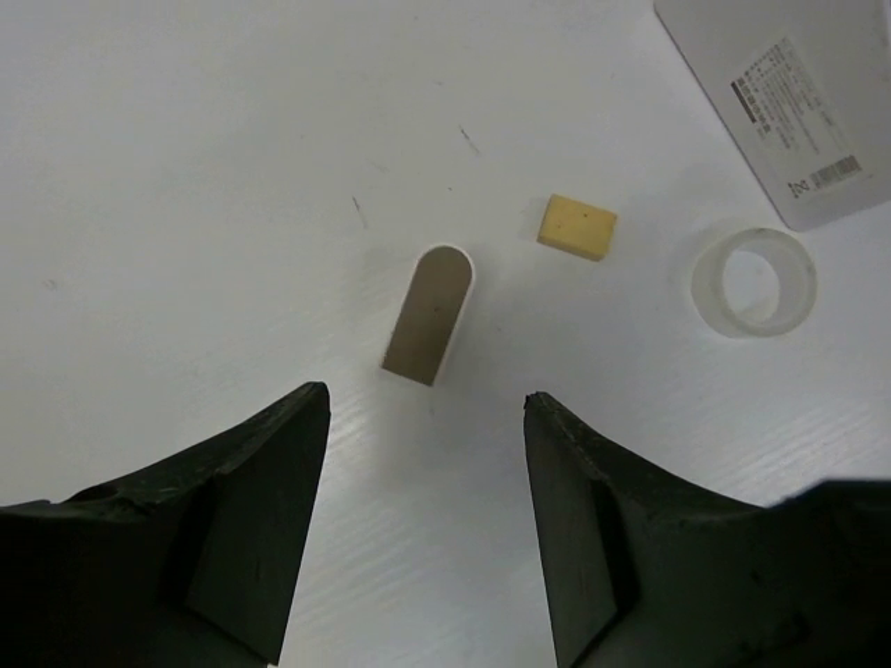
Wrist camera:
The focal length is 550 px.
Could you estimate how far the block near (577, 228) is from the camera? A rough figure will do. Answer: 0.26 metres
Horizontal alignment with the block near (577, 228) requires moving which way, left or right? Answer: right
